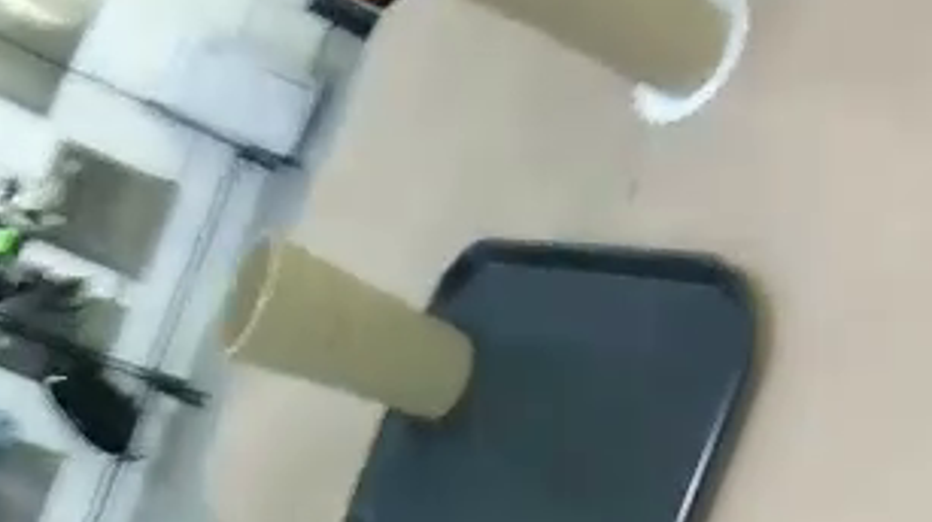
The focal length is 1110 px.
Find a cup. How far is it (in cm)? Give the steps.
Pixel: (302, 320)
Opposite edges: (230, 291), (469, 371)
Size in pixels = √((469 − 230)² + (371 − 291)²) = 252 px
Real size ≈ 16.7 cm
Depth = focal length × real size ÷ size in pixels = 1110 × 16.7 ÷ 252 = 73.6 cm
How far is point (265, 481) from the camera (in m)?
0.99
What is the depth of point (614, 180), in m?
0.67
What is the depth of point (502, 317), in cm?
72.3
